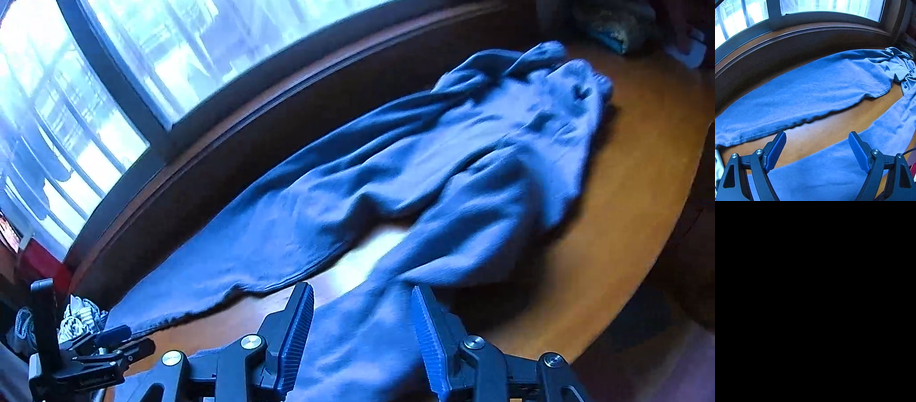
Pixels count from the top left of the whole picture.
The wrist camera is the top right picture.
**Question:** How much farther from the camera is point column 766, row 154 than point column 875, row 175? (Unit: millimeters) Number only.
**Answer:** 26

**Question:** Where along the depth axis is point column 852, row 142, counting from the camera? (Unit: millimeters) Number only.
**Answer:** 95

**Question:** which is deeper point column 867, row 168 or point column 778, row 138
**Answer:** point column 778, row 138

**Question:** In this picture, how far from the camera is point column 763, row 176? (Unit: millimeters) Number only.
**Answer:** 40

